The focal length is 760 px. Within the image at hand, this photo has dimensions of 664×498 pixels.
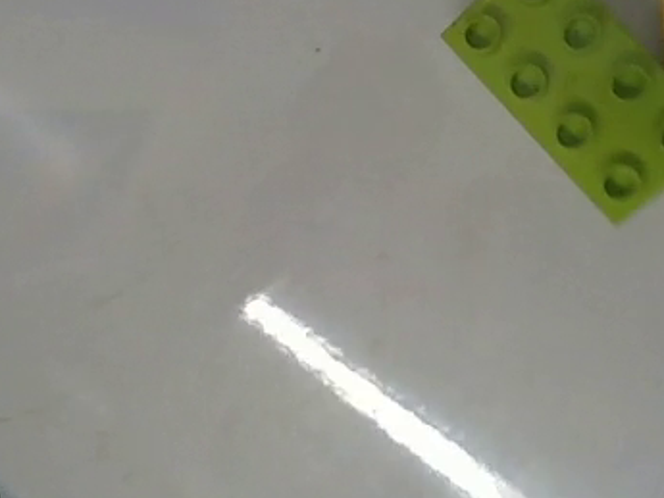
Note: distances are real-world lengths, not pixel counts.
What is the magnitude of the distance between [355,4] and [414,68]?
0.025 m

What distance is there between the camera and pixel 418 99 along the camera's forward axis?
21.1 cm

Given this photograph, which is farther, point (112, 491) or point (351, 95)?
point (112, 491)

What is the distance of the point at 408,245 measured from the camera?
0.718 feet

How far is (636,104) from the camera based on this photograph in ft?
0.566

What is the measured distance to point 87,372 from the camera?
268 mm

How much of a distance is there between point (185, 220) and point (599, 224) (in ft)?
0.410

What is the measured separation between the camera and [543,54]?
0.181 m

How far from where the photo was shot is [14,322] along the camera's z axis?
0.905 feet

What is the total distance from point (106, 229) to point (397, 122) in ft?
0.351

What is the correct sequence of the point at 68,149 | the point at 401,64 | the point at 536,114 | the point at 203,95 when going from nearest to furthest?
the point at 536,114 → the point at 401,64 → the point at 203,95 → the point at 68,149

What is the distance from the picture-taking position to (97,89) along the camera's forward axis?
24.7 cm

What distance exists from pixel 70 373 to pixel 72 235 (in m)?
0.051

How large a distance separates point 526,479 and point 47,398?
0.561ft

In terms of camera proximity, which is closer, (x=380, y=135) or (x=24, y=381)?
(x=380, y=135)

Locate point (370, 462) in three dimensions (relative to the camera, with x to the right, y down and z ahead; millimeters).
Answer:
(12, 66, 235)

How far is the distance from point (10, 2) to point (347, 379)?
17.0 cm

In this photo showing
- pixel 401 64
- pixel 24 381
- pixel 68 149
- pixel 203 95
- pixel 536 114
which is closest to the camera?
pixel 536 114

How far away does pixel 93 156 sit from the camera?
25.1cm

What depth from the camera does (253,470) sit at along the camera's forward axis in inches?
9.84

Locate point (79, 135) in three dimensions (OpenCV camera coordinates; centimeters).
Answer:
(-8.5, -3.8, 25.2)

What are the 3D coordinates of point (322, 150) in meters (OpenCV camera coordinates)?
(-0.003, -0.029, 0.223)

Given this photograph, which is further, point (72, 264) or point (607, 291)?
point (72, 264)
